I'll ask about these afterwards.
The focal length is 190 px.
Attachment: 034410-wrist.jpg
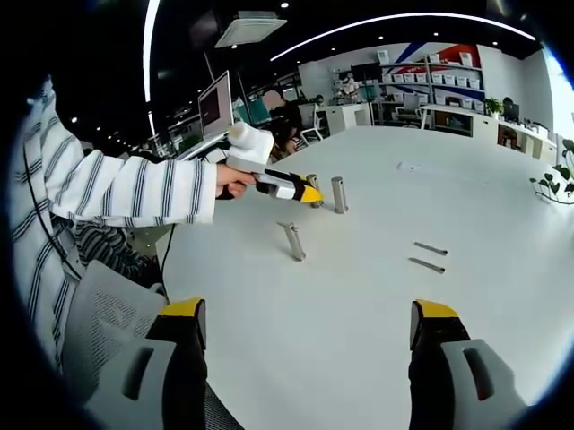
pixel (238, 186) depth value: 30.2 cm
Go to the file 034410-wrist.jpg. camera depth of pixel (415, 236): 24.5 cm
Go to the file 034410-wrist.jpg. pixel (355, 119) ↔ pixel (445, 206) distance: 392.1 cm
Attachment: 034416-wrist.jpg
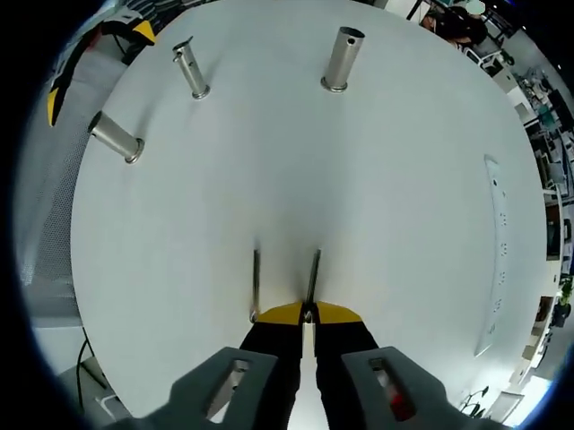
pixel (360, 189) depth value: 13.5 cm
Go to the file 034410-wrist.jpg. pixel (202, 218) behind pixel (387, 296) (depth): 8.3 cm
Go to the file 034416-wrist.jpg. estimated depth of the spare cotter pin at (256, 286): 12.0 cm
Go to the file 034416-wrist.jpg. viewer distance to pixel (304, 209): 13.0 cm
